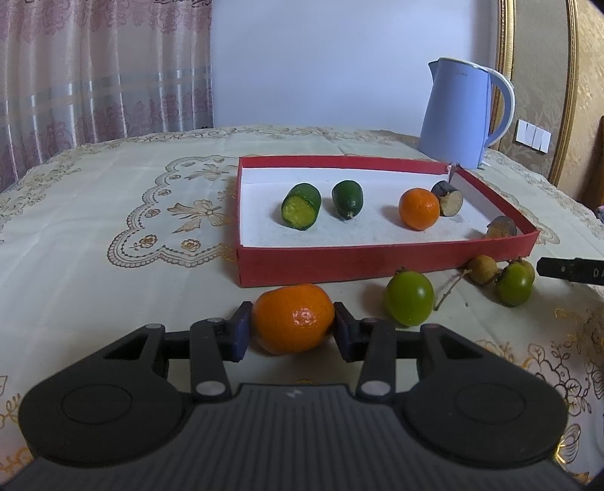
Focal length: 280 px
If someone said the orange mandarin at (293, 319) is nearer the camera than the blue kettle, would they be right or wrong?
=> right
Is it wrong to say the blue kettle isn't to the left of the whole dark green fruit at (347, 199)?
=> no
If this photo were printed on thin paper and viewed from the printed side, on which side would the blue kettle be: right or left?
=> right
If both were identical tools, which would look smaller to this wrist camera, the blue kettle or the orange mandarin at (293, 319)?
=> the blue kettle
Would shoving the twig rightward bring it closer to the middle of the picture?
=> no
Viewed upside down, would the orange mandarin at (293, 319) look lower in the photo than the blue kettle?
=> no
